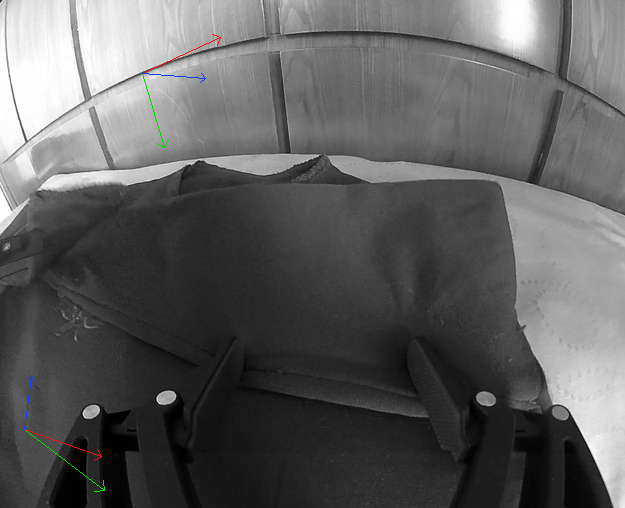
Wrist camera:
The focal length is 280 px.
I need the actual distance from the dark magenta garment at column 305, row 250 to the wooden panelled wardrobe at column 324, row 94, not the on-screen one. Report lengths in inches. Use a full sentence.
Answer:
The real-world distance between the dark magenta garment at column 305, row 250 and the wooden panelled wardrobe at column 324, row 94 is approximately 10.6 in.
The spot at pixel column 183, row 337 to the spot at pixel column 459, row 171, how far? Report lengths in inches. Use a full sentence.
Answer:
Measured point to point, the spot at pixel column 183, row 337 and the spot at pixel column 459, row 171 are 13.0 in apart.
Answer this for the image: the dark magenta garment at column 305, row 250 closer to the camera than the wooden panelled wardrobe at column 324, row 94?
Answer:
yep
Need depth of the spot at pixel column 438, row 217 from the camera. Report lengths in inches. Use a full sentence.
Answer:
The camera sees the spot at pixel column 438, row 217 at a depth of 5.9 in.
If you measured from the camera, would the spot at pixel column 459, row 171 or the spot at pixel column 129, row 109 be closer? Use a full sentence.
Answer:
Comparing the spot at pixel column 459, row 171 and the spot at pixel column 129, row 109, the smaller distance from the camera belongs to the spot at pixel column 459, row 171.
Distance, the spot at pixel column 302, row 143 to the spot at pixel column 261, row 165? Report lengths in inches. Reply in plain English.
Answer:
Straight-line distance, the spot at pixel column 302, row 143 to the spot at pixel column 261, row 165: 3.3 in.
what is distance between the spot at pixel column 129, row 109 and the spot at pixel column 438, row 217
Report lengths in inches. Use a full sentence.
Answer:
The spot at pixel column 129, row 109 and the spot at pixel column 438, row 217 sit about 19.7 in from each other.
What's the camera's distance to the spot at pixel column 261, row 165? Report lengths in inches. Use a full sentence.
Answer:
From the viewpoint of this photo, the spot at pixel column 261, row 165 is 12.6 in away.
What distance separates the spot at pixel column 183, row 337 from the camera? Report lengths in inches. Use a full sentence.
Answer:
The photo places the spot at pixel column 183, row 337 at a depth of 4.7 in.
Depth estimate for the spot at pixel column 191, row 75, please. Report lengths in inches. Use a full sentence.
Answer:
The spot at pixel column 191, row 75 has a depth from the camera of 12.7 in.
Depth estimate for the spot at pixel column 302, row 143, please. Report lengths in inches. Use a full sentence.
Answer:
The camera sees the spot at pixel column 302, row 143 at a depth of 14.6 in.
